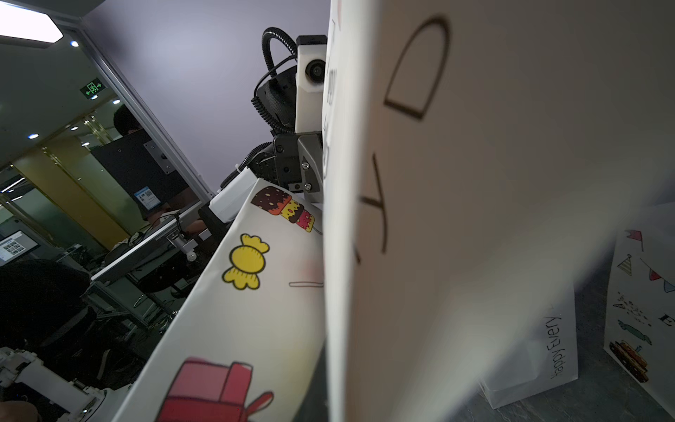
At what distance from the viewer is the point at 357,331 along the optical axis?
2.57 inches

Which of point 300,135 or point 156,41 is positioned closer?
point 300,135

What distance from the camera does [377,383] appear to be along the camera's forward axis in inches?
2.45

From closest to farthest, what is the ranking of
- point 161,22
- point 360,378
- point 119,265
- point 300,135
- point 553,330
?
point 360,378, point 300,135, point 553,330, point 161,22, point 119,265

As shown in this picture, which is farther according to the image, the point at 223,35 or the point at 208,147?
the point at 208,147

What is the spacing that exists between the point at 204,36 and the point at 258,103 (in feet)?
1.761

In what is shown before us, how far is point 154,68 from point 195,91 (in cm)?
11.0

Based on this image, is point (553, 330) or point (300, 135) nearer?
point (300, 135)

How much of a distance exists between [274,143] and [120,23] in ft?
2.410

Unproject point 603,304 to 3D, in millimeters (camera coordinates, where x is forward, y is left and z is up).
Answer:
(442, -494, -174)

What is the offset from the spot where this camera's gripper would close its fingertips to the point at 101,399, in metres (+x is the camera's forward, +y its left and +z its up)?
(0.654, 0.754, -0.524)

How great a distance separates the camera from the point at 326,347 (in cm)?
7.7

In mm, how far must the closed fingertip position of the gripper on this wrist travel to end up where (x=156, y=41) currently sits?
855

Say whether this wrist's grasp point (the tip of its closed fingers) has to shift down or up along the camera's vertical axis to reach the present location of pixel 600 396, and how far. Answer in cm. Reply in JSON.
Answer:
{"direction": "down", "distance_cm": 22.1}

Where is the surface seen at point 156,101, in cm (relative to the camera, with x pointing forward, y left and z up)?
(68.7, 53.2, 28.0)

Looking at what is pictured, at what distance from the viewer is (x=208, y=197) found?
2.616ft

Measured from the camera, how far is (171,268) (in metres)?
1.399

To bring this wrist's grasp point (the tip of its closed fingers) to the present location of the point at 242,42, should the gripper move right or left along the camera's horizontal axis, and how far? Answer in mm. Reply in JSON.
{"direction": "left", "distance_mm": 263}

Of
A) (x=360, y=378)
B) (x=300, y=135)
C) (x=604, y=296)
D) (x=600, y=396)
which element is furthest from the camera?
(x=604, y=296)

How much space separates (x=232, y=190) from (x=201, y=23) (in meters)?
0.509

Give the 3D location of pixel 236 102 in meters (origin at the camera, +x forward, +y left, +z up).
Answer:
(0.701, 0.304, 0.285)

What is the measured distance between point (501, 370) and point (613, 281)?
19.1 centimetres

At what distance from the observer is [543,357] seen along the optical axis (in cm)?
34.0

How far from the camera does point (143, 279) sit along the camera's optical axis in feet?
4.580

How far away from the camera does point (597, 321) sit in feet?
1.399

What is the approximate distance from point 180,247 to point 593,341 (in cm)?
113.1

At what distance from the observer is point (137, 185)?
79.6 centimetres
